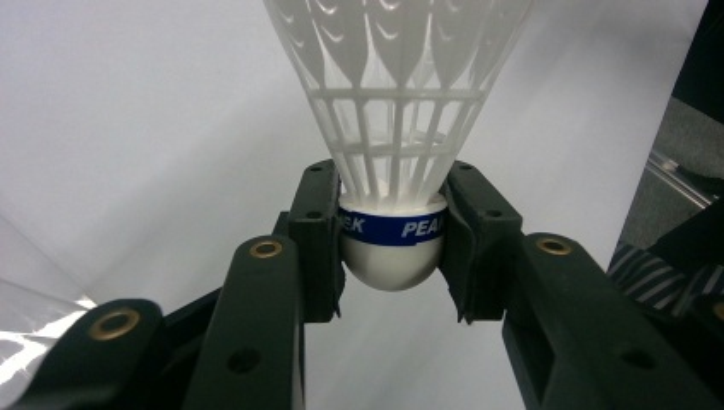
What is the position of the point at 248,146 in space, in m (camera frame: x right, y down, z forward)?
(-0.057, -0.030, 0.187)

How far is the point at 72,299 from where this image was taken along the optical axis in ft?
0.469

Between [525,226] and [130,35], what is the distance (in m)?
0.239

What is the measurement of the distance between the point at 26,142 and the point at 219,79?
0.091m

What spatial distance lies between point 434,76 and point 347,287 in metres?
0.119

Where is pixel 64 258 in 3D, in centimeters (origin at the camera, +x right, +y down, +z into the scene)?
(-12.1, 2.2, 14.9)

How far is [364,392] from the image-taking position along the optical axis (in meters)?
0.151

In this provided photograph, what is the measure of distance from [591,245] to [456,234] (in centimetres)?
15.8

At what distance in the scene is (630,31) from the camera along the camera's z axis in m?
0.302

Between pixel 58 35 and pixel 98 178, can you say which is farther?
pixel 58 35

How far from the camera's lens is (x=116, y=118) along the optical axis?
0.179 metres

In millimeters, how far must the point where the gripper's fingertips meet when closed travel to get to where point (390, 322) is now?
81

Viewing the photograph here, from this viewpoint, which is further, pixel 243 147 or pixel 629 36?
pixel 629 36

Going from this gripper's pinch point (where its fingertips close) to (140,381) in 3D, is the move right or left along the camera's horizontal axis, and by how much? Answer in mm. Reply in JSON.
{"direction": "left", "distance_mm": 36}

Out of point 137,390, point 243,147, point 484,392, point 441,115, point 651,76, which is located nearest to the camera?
point 137,390

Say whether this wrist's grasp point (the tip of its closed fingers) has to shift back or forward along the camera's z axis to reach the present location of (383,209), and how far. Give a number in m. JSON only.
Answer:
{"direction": "back", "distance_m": 0.022}

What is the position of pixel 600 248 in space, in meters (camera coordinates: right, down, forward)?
(0.133, 0.024, 0.205)

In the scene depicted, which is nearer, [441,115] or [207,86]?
[441,115]

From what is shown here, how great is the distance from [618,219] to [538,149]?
0.061m

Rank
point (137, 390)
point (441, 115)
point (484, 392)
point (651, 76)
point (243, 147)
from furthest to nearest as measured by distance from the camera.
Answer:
point (651, 76), point (243, 147), point (484, 392), point (441, 115), point (137, 390)

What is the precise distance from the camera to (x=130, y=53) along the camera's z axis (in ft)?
0.643

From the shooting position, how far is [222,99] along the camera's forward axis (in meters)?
0.195

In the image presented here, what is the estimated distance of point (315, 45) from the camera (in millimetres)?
66

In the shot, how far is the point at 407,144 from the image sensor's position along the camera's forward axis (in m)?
0.075

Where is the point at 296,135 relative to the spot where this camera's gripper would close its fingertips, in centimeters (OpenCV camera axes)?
(-3.9, -3.2, 8.8)

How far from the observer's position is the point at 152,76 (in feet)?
0.633

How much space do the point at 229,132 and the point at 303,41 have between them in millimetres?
135
